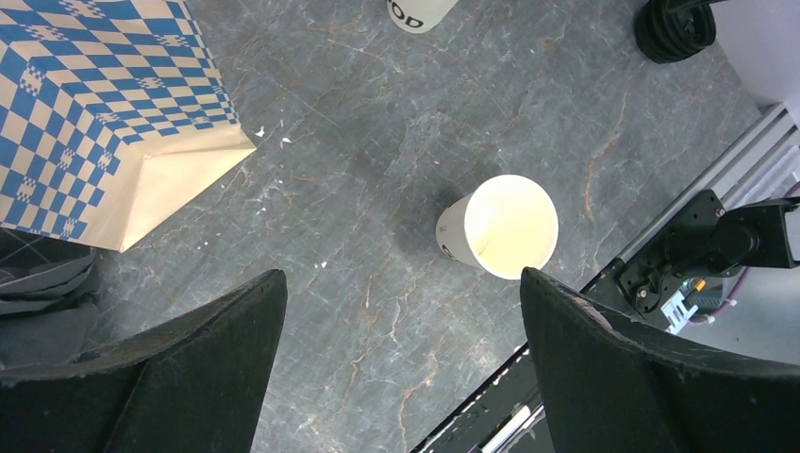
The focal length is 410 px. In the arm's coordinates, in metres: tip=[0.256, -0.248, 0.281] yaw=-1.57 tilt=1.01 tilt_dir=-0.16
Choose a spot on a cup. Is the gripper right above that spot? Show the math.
Cup: pixel (498, 226)
Where the gripper would land: (334, 275)
Offset right in the image ≈ 0.163 m
Offset up in the image ≈ 0.050 m
Image right, in the arm's axes = (cos(yaw), sin(yaw)) = (cos(-1.57), sin(-1.57)) = (0.001, -1.000)
Image up, in the arm's axes = (-sin(yaw), cos(yaw)) = (1.000, 0.001)
Move = offset right * image right + offset up * image up = 0.163 * (0.001, -1.000) + 0.050 * (1.000, 0.001) = (0.050, -0.163) m
New position = tip + move = (0.256, -0.248) + (0.050, -0.163) = (0.306, -0.411) m
Distance to move = sqrt(0.050^2 + (-0.163)^2) = 0.170 m
Lined up (within 0.02 m)? 0.170 >= 0.02, so no
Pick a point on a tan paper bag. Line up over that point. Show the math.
Tan paper bag: pixel (124, 137)
Where the gripper would land: (334, 275)
Offset right in the image ≈ -0.151 m
Offset up in the image ≈ 0.092 m
Image right, in the arm's axes = (cos(yaw), sin(yaw)) = (cos(-1.57), sin(-1.57)) = (0.001, -1.000)
Image up, in the arm's axes = (-sin(yaw), cos(yaw)) = (1.000, 0.001)
Move = offset right * image right + offset up * image up = -0.151 * (0.001, -1.000) + 0.092 * (1.000, 0.001) = (0.092, 0.151) m
New position = tip + move = (0.256, -0.248) + (0.092, 0.151) = (0.348, -0.097) m
Distance to move = sqrt(0.092^2 + 0.151^2) = 0.177 m
Lined up already (within 0.02 m)? 0.177 >= 0.02, so no
